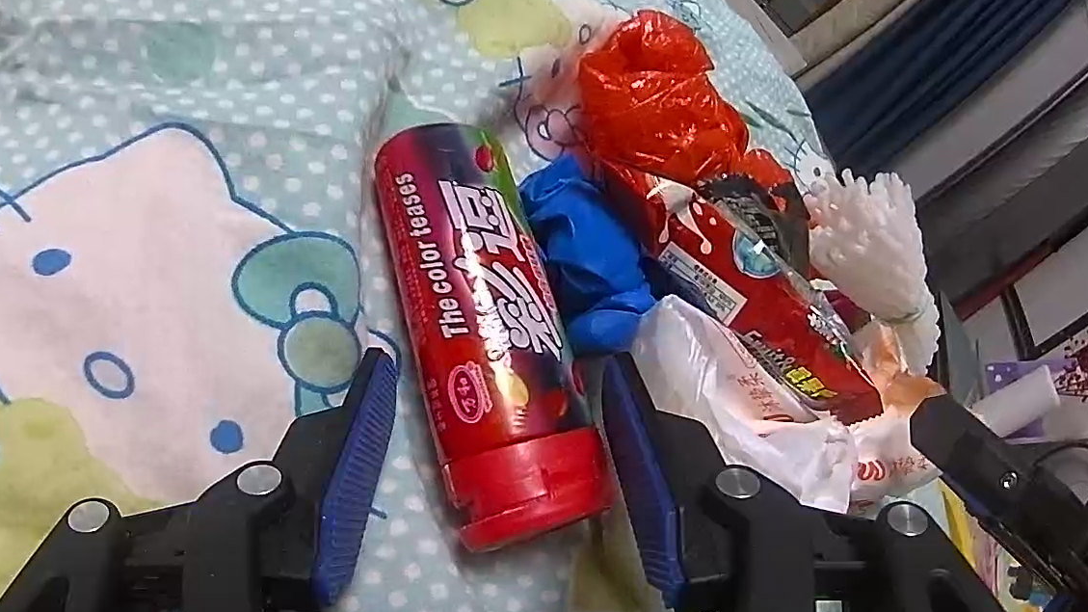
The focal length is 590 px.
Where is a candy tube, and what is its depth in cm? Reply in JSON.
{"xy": [497, 337], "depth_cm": 11.1}
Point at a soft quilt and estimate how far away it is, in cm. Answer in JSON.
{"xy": [54, 53], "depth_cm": 10.4}
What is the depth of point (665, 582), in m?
0.066
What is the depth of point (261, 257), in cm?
11.0
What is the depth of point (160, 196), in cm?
10.4
